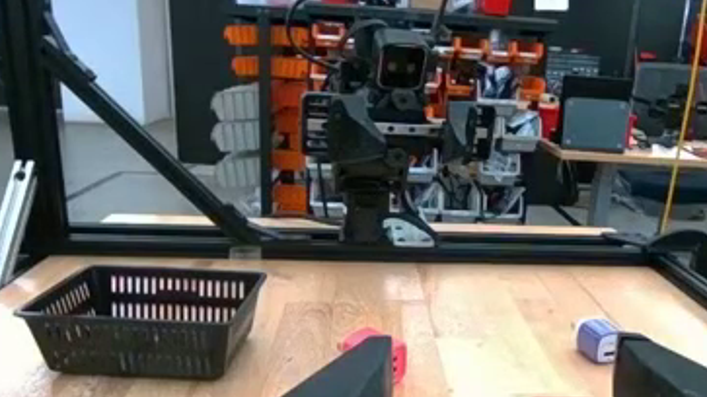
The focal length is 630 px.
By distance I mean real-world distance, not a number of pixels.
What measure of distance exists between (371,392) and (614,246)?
2.533 feet

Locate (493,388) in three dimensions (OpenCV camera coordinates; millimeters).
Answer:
(108, 147, 466)

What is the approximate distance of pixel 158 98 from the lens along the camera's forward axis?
536.5 centimetres

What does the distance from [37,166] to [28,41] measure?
12.9cm

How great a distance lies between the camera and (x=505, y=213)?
2.379m

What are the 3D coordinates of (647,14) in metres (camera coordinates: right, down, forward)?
(2.142, -1.346, 4.441)

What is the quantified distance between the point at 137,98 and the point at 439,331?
16.867 feet

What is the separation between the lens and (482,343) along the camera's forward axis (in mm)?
542

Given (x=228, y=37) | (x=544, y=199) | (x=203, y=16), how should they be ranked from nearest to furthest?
(x=228, y=37) → (x=544, y=199) → (x=203, y=16)

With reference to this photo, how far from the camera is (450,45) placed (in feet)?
7.497

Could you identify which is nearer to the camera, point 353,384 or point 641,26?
point 353,384

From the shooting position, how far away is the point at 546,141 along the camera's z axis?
7.449ft

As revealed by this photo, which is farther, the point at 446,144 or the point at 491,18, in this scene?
the point at 491,18

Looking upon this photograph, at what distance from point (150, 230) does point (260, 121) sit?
1965mm

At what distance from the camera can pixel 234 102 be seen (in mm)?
2808

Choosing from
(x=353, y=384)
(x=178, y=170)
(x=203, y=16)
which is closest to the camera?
(x=353, y=384)

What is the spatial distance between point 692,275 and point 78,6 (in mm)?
5414

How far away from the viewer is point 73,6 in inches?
206.98

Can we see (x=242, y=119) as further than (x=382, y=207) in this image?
Yes

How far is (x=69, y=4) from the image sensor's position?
5257 mm

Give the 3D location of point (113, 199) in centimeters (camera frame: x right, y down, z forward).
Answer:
(-130.7, 1.7, 370.4)

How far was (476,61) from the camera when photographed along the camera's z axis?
88.73 inches

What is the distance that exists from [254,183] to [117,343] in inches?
96.01
